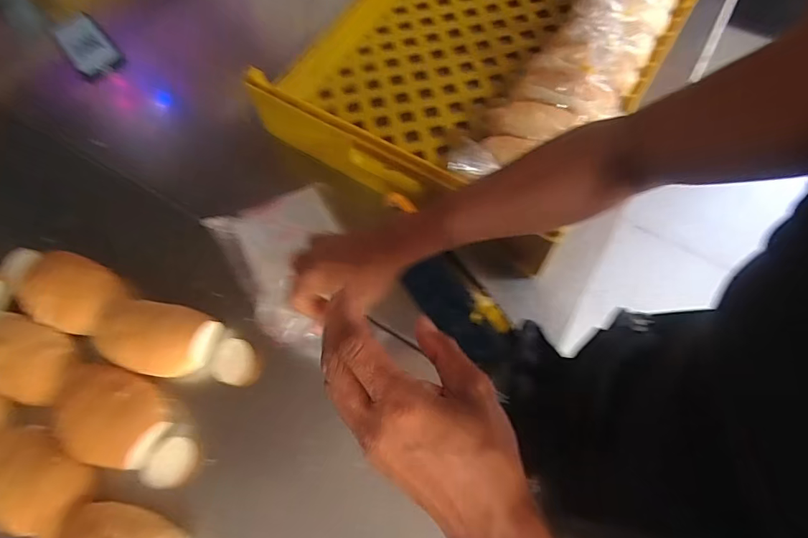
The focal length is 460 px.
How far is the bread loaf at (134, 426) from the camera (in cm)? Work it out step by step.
Edge pixels: (52, 405), (199, 456)
True size ≈ 18.4 cm
Size in pixels = √((199 - 52)² + (456 - 405)²) = 156 px
Distance from the camera = focal length × true size / size in pixels = 460 × 18.4 / 156 = 54.3 cm
